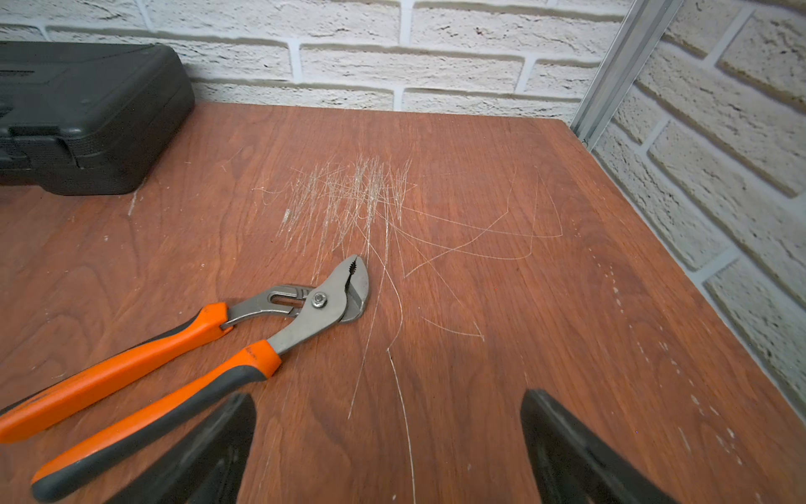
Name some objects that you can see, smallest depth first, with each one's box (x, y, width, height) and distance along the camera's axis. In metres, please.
- orange pliers: [0, 255, 369, 246], 0.187 m
- black plastic case: [0, 42, 194, 153], 0.218 m

